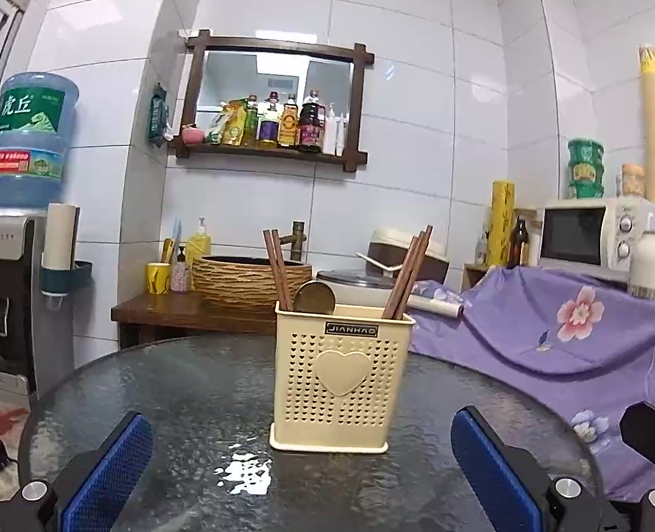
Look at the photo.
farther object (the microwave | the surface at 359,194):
The surface at 359,194.
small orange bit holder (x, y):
No small orange bit holder in view.
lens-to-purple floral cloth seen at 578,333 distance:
813 millimeters.
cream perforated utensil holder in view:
Yes.
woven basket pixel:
243,275
